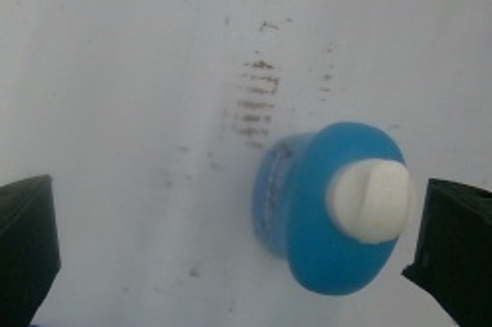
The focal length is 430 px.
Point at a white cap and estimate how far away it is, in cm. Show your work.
Position in the image: (371, 201)
Endpoints: (326, 201), (415, 201)
Span in the image = 415 - 326 = 89 px
True span: about 3.2 cm
Depth = focal length * true span / span in the image = 430 * 3.2 / 89 = 15.5 cm
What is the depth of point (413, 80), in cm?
35.4
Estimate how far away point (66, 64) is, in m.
0.36
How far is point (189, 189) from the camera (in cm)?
35.7
